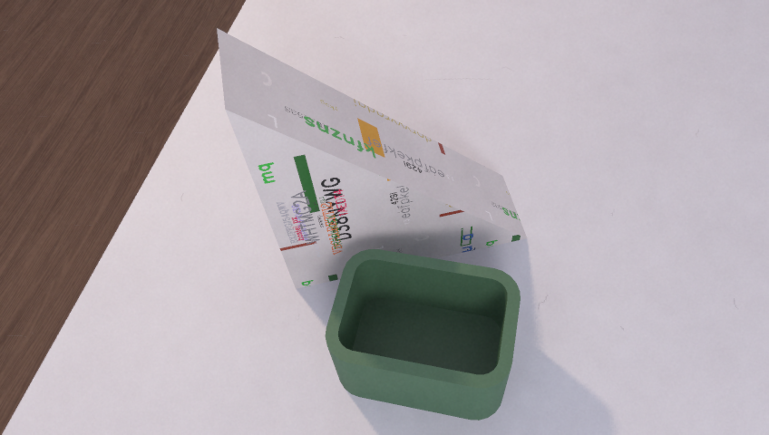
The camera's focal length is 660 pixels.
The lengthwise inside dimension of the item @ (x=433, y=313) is 7.5 centimetres.
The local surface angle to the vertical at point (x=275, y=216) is 0 deg.
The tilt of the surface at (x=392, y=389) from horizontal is 90 deg.
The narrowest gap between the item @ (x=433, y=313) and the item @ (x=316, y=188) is 1.4 centimetres.
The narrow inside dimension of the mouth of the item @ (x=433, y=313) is 4.8 centimetres.
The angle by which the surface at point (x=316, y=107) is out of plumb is 42 deg.
